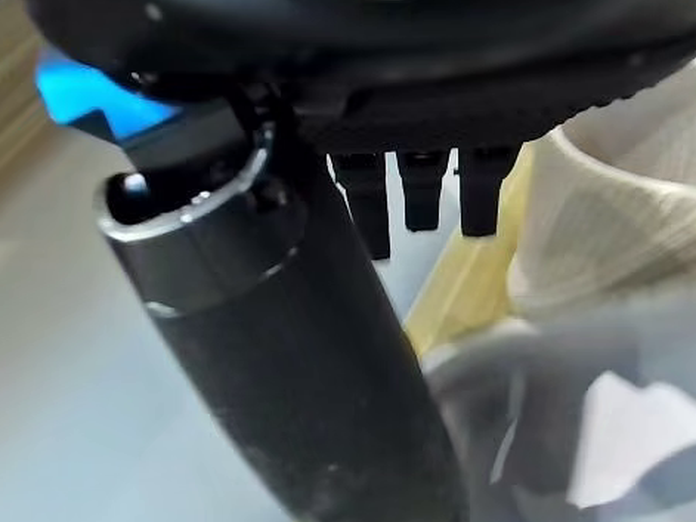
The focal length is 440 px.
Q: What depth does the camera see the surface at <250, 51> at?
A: 0.050 metres
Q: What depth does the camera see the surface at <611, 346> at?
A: 0.172 metres
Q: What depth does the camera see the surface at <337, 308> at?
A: 0.065 metres
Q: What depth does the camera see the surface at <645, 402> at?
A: 0.148 metres
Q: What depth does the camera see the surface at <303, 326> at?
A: 0.063 metres
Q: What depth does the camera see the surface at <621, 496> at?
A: 0.169 metres
